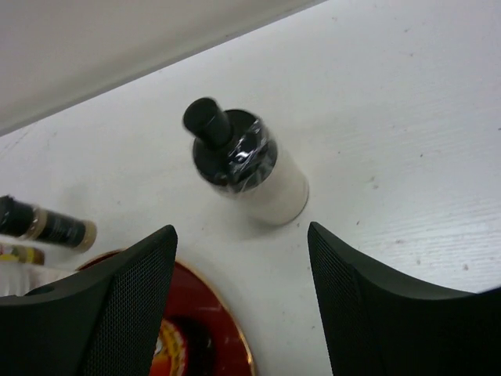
In the left-right direction, how far is the small black-capped bottle at (239, 157) from the fingers? Reply in plain English.
Around 0.003 m left.
Robot self-check: advance 0.05 m in gripper direction; still short of the small black-capped bottle at (239, 157)? (Y/N)
Y.
I need the approach-axis distance from the fingertips to the black cap at (204, 119). Reply in plain English.
The black cap at (204, 119) is 0.066 m ahead.
How far do I shift left or right to line up with the black cap at (204, 119)? Reply in plain English.
0.022 m left, roughly.
